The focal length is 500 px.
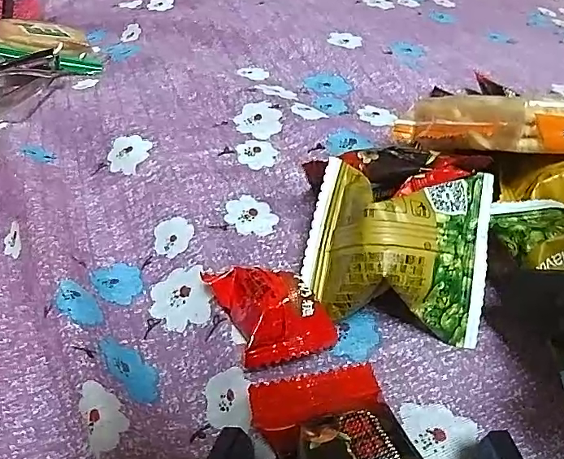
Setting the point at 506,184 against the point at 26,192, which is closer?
the point at 506,184

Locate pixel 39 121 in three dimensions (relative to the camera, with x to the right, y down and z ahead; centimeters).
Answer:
(-14.1, -6.6, 26.0)

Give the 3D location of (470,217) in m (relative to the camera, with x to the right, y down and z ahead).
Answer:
(0.055, -0.004, 0.141)

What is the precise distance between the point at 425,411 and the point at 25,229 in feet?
0.524

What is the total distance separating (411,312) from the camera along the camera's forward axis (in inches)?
6.02

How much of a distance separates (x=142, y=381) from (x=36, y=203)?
0.104m

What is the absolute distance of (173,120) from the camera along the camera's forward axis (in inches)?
9.59

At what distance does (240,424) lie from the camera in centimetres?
12.4

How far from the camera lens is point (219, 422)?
4.94 inches

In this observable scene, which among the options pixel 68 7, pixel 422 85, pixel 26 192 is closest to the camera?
pixel 26 192

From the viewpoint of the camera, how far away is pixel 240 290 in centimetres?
14.2

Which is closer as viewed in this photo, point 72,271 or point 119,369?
point 119,369

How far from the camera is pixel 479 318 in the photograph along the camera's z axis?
0.141 metres

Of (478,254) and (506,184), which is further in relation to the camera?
(506,184)

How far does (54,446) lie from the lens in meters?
0.124

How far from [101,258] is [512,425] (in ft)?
0.487

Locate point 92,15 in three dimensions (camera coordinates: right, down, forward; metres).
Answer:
(-0.177, -0.198, 0.404)

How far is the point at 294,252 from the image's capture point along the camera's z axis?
0.172 meters

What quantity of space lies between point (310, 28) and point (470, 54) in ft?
0.368

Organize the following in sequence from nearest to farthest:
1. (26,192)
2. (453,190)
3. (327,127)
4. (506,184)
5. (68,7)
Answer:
1. (453,190)
2. (506,184)
3. (26,192)
4. (327,127)
5. (68,7)

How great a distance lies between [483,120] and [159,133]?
147mm

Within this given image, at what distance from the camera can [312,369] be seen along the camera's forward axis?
13.8 cm

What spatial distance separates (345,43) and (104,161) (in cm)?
17.9
